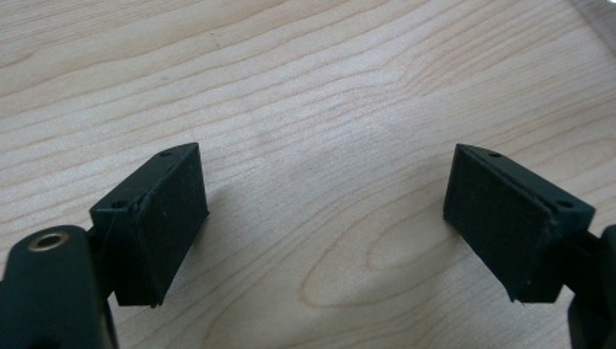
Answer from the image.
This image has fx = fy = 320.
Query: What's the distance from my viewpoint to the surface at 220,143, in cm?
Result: approximately 11.1 centimeters
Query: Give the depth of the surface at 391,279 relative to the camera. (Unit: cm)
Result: approximately 9.4 centimeters
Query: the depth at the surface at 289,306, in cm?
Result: approximately 9.0 centimeters
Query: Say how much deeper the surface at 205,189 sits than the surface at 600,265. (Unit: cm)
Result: approximately 4.9 centimeters
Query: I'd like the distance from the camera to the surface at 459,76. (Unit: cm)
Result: approximately 12.5 centimeters
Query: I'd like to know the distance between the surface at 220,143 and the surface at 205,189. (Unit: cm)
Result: approximately 1.8 centimeters
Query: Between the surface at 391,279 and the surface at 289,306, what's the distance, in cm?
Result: approximately 3.1 centimeters
